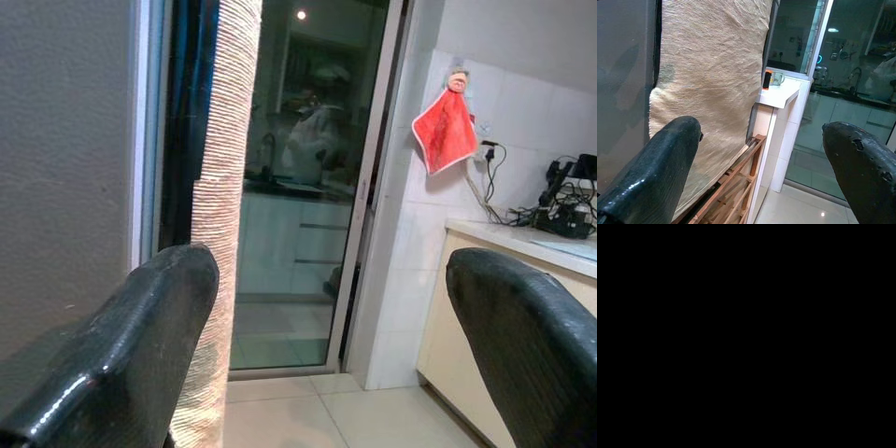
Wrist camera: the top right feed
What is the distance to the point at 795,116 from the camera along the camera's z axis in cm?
109.1

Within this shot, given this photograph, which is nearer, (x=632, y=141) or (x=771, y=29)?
(x=632, y=141)

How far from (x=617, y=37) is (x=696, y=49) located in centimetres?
9.5

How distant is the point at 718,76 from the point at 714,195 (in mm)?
249

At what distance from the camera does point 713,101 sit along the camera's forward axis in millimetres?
299

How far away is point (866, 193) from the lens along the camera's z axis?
0.07 metres

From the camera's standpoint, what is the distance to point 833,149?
88mm

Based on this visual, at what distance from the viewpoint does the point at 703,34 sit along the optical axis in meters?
0.24

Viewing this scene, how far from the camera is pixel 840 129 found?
8.4 cm

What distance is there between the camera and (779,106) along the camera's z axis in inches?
26.88

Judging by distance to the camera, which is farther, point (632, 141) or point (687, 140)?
point (632, 141)

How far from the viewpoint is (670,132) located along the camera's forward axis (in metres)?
0.07

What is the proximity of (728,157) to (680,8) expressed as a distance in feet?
1.02

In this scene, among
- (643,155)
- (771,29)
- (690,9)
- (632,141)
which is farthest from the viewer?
(771,29)

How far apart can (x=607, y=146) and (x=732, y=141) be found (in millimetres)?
230

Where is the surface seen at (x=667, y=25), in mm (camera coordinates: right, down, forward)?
(-87, -93, 205)

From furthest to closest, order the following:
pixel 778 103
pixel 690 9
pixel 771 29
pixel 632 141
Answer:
pixel 778 103 > pixel 771 29 > pixel 632 141 > pixel 690 9

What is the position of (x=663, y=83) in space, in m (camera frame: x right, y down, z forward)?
(-0.098, -0.031, 0.219)

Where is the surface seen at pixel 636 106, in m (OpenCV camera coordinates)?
(-0.139, -0.004, 0.234)

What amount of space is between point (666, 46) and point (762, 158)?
2.060 feet

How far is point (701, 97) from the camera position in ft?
0.88

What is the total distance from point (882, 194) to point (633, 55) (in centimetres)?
25.8

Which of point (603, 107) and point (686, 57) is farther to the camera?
point (603, 107)
